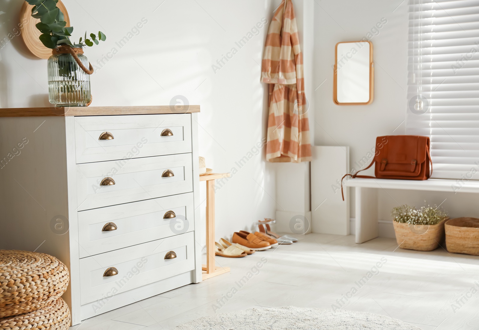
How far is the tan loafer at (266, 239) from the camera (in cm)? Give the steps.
Endpoints: (256, 231), (276, 245)
Actual size ≈ 19.3 cm
Apparent size = √((276 - 256)² + (245 - 231)²) = 24 px
Focal length ≈ 500 px
Distance = focal length · actual size / apparent size = 500 · 19.3 / 24 = 402.1 cm
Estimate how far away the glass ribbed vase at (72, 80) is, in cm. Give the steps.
Endpoints: (73, 47), (73, 106)
Actual size ≈ 27.7 cm
Apparent size = 106 - 47 = 59 px
Distance = focal length · actual size / apparent size = 500 · 27.7 / 59 = 234.7 cm
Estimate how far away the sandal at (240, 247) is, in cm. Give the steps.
Endpoints: (219, 240), (253, 253)
Actual size ≈ 27.2 cm
Apparent size = √((253 - 219)² + (253 - 240)²) = 36 px
Distance = focal length · actual size / apparent size = 500 · 27.2 / 36 = 377.8 cm
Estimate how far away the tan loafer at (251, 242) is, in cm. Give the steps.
Endpoints: (233, 234), (270, 248)
Actual size ≈ 30.3 cm
Apparent size = √((270 - 233)² + (248 - 234)²) = 40 px
Distance = focal length · actual size / apparent size = 500 · 30.3 / 40 = 378.8 cm
